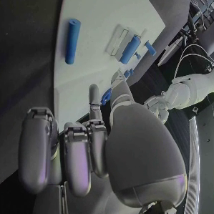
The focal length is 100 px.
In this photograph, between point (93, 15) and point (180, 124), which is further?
point (180, 124)

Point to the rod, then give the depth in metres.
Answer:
(71, 40), 0.102 metres

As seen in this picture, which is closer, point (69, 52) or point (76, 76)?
point (69, 52)

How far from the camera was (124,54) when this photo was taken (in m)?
0.212

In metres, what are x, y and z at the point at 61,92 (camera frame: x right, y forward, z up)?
(-0.095, 0.190, 0.025)

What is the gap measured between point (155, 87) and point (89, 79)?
6.020 ft

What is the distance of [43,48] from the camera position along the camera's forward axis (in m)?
0.100

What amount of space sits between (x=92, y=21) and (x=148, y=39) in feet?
0.801

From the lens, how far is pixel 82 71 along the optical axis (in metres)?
0.189

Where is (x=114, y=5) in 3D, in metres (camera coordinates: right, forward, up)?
(0.009, 0.115, 0.123)

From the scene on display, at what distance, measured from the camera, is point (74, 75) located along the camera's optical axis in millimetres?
180

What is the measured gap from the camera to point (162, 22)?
25.3 centimetres

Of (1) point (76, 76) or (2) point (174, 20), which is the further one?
(2) point (174, 20)

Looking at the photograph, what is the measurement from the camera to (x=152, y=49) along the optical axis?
271 mm

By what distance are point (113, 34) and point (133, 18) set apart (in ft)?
0.176

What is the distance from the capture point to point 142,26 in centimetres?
20.0

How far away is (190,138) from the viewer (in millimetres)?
1961

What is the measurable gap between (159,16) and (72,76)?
275mm
